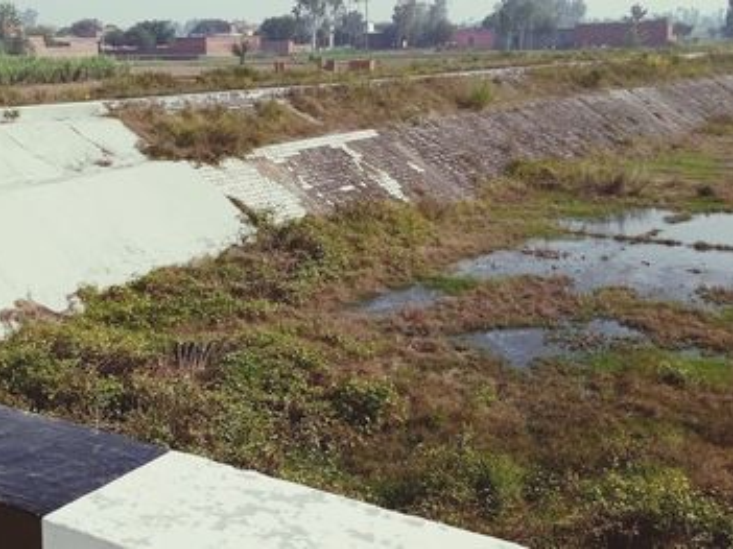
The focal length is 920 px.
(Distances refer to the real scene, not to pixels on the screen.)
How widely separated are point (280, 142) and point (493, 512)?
1700cm

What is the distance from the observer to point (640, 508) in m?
7.99

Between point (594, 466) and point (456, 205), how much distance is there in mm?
15995

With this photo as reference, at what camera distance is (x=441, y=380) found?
40.6ft

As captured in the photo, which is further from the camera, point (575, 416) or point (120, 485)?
point (575, 416)

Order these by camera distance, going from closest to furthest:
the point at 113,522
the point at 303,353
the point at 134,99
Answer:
the point at 113,522
the point at 303,353
the point at 134,99

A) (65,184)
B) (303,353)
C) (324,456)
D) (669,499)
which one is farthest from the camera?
(65,184)

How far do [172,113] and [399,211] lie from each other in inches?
247

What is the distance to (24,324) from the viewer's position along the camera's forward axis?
512 inches

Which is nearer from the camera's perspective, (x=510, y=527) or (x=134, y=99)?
(x=510, y=527)

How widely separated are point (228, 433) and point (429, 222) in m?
14.3

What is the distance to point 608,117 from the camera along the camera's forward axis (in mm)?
41096

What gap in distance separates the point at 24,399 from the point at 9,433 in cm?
906

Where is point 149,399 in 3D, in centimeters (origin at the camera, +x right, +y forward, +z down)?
(-237, 993, 137)

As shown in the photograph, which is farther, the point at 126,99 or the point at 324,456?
the point at 126,99

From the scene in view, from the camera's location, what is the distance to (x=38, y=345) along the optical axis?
11.4 meters

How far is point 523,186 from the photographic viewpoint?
29157mm

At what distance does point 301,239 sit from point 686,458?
415 inches

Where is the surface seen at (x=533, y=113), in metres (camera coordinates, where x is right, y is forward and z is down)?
(6.55, 37.19, -6.34)

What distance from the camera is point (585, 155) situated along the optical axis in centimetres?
3533

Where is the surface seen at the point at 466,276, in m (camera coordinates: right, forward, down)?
(2.01, 18.95, 0.04)

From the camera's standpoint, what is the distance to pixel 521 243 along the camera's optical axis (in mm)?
22397

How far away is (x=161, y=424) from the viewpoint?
939 centimetres
